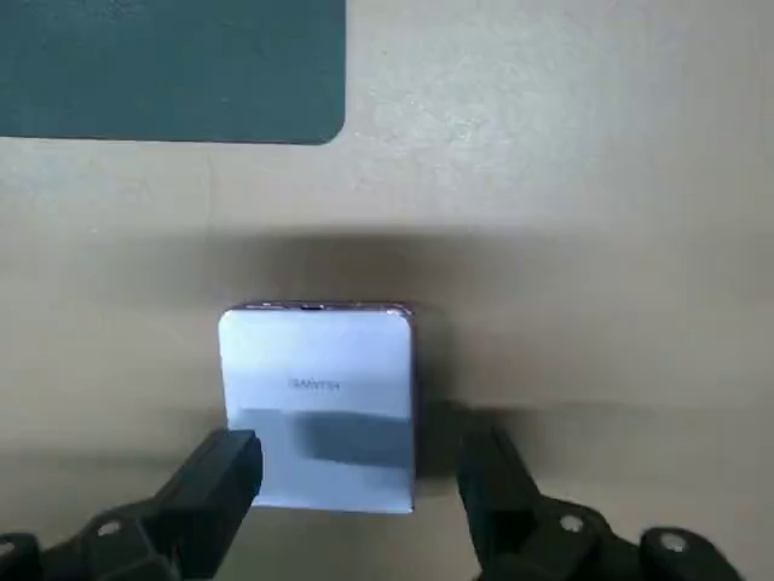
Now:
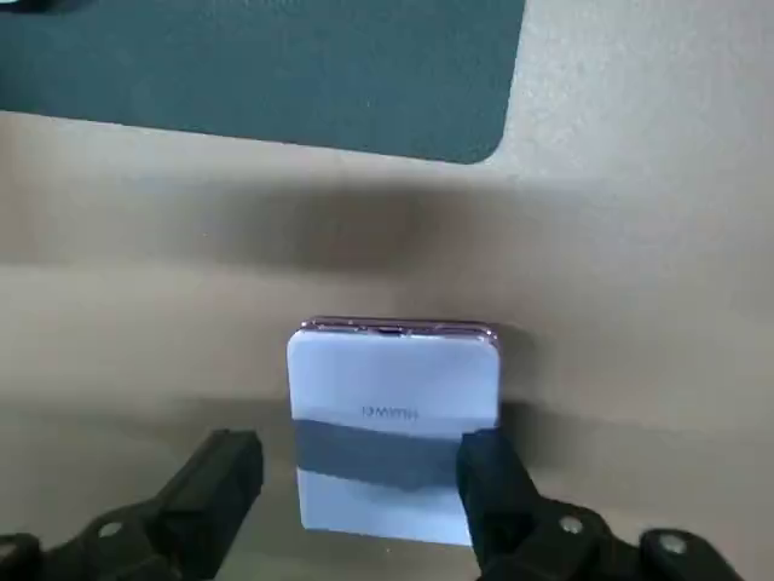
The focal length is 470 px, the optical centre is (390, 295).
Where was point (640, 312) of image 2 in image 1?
[492, 267]
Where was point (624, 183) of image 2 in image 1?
[457, 150]
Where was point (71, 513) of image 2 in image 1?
out of view
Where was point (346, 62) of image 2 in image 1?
[199, 65]
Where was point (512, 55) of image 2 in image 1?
[342, 46]
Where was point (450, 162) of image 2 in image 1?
[302, 146]
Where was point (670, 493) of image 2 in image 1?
[552, 440]
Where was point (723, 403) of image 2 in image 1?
[582, 346]
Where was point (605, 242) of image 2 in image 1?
[450, 205]
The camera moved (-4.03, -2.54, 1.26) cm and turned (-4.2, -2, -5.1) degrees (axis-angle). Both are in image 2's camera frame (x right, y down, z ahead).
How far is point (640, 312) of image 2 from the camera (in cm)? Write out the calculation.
Match in image 1: (492, 267)
Lens distortion: small
Corrected for the turn = (492, 267) rotated by (4.2, 2, 5.1) degrees = (514, 242)
Shift in x = 514 - 640 = -126 px
Pixels from centre = 514 - 390 = 124 px
Depth = (focal length × move right - pixels from centre × move ahead) / shift = (470 × (-4.03) - 124 × 1.26) / (-126) = (-1894.1 - 156.24) / (-126) = -2050.34 / (-126) = 16.3 cm
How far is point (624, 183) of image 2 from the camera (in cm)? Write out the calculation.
Match in image 1: (457, 150)
Lens distortion: small
Corrected for the turn = (457, 150) rotated by (4.2, 2, 5.1) degrees = (490, 118)
Shift in x = 490 - 624 = -134 px
Pixels from centre = 490 - 390 = 100 px
Depth = (focal length × move right - pixels from centre × move ahead) / shift = (470 × (-4.03) - 100 × 1.26) / (-134) = (-1894.1 - 126) / (-134) = -2020.1 / (-134) = 15.1 cm
